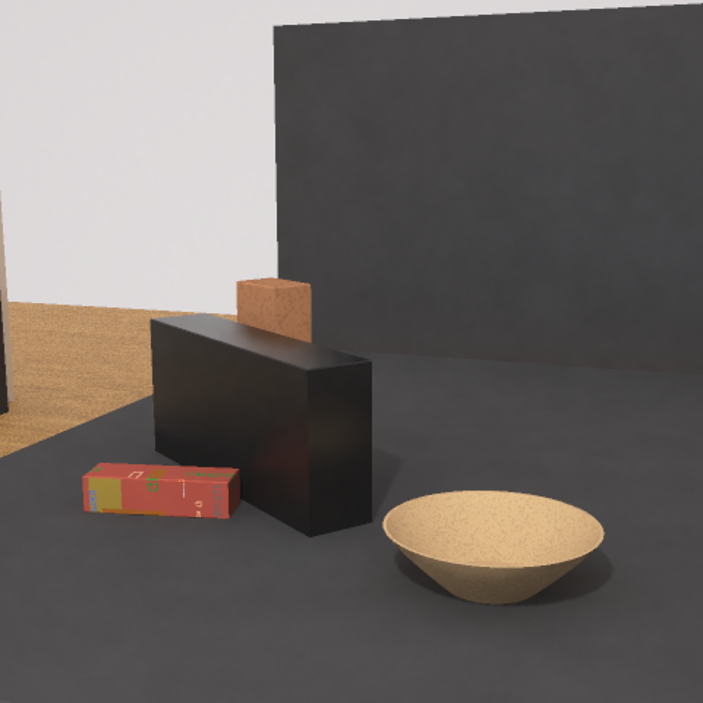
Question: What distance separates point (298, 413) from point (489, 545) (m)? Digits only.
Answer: 0.133

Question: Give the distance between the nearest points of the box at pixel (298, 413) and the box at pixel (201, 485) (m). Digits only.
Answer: 0.005

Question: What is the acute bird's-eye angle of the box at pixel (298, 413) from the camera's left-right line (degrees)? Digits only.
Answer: 56

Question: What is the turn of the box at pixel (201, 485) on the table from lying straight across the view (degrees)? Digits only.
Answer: 8

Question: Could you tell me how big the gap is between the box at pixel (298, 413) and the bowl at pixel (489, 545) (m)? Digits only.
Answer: 0.054

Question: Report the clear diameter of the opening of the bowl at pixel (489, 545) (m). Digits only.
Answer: 0.110

